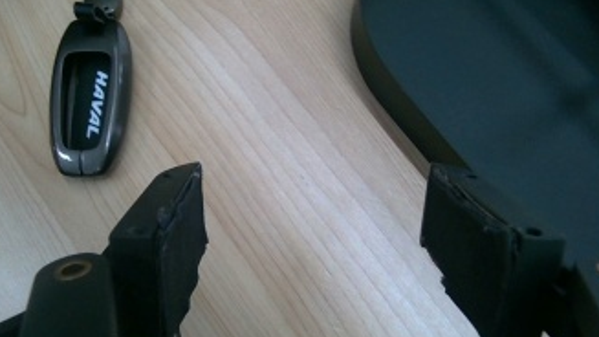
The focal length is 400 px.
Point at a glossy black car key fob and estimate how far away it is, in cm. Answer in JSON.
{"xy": [92, 65], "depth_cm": 20.9}
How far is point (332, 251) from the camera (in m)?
0.203
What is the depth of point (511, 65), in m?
0.231
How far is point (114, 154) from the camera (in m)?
0.207
